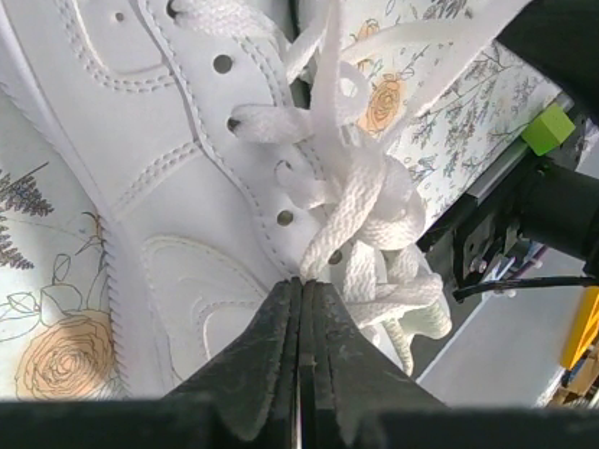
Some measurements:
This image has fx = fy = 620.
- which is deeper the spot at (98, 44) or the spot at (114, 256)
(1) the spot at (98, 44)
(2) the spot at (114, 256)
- (2)
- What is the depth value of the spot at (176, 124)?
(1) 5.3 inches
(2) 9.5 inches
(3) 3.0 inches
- (1)
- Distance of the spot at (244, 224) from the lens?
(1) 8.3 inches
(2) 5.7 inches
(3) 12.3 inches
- (2)
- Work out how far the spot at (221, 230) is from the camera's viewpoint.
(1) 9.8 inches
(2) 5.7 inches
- (2)
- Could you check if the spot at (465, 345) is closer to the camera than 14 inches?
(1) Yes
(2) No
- (2)
